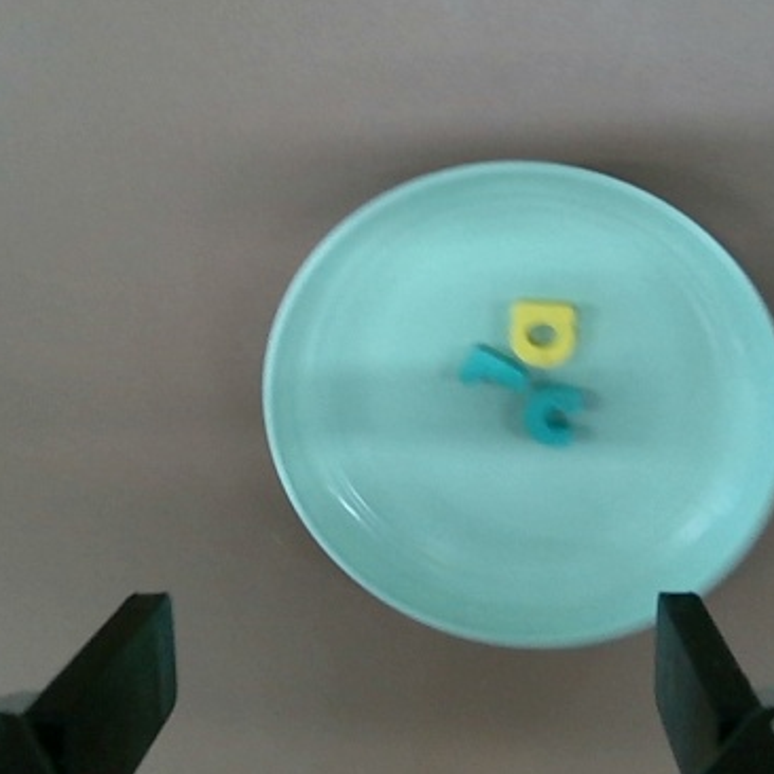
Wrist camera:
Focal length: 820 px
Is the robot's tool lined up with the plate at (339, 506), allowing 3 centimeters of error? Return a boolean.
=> false
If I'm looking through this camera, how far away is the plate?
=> 33.5 centimeters
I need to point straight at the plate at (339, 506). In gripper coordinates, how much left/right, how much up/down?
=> left: 4.3 centimeters, down: 3.7 centimeters
